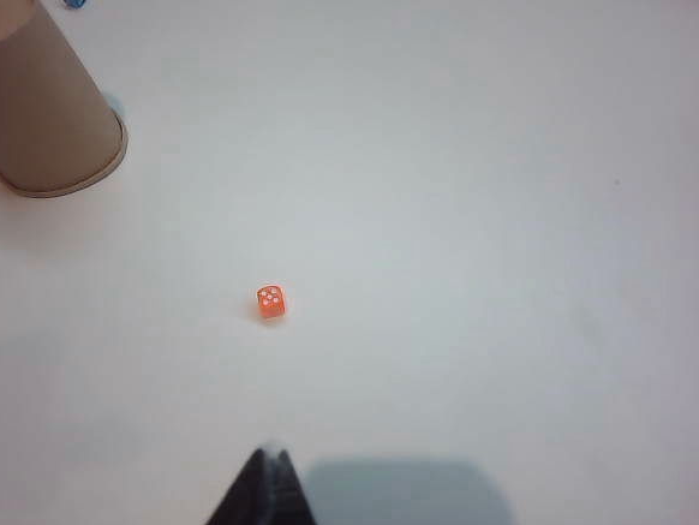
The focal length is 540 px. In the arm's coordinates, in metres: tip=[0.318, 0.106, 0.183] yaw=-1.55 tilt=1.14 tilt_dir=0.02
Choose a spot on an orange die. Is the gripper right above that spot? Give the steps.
Orange die: at (270, 294)
Going straight down, the gripper lands: below the image
Offset right in the image ~ -0.018 m
Offset up in the image ~ 0.102 m
Image right, in the arm's axes = (cos(yaw), sin(yaw)) = (cos(-1.55), sin(-1.55)) = (0.021, -1.000)
Image up, in the arm's axes = (-sin(yaw), cos(yaw)) = (1.000, 0.021)
Move = offset right * image right + offset up * image up = -0.018 * (0.021, -1.000) + 0.102 * (1.000, 0.021) = (0.102, 0.020) m
New position = tip + move = (0.318, 0.106) + (0.102, 0.020) = (0.420, 0.126) m
Length of the move = sqrt(0.102**2 + 0.020**2) = 0.104 m
Lined up (within 0.02 m)? 0.104 >= 0.02, so no
